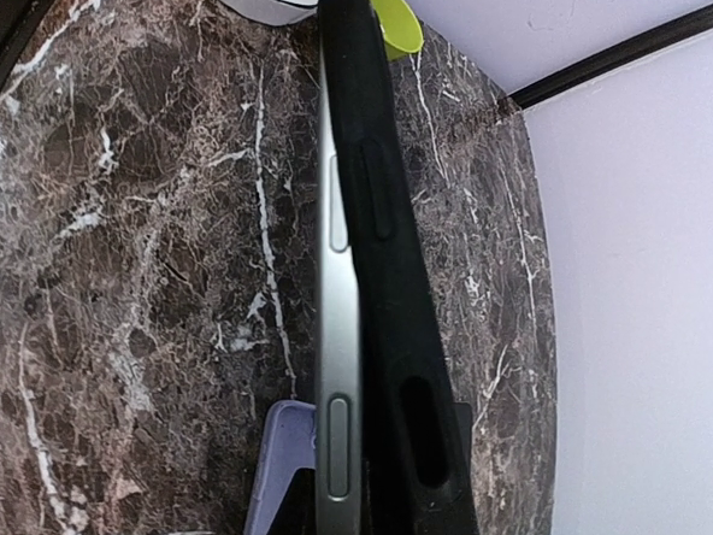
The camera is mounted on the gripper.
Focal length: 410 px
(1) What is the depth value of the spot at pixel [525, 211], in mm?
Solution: Maybe 598 millimetres.
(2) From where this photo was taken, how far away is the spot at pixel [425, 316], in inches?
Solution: The depth is 2.6 inches.
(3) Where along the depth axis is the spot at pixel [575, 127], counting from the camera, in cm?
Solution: About 65.7 centimetres.
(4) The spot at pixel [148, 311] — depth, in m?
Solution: Somewhere near 0.218 metres.
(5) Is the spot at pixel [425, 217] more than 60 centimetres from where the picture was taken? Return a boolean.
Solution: false
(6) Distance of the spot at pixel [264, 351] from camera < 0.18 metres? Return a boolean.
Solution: false
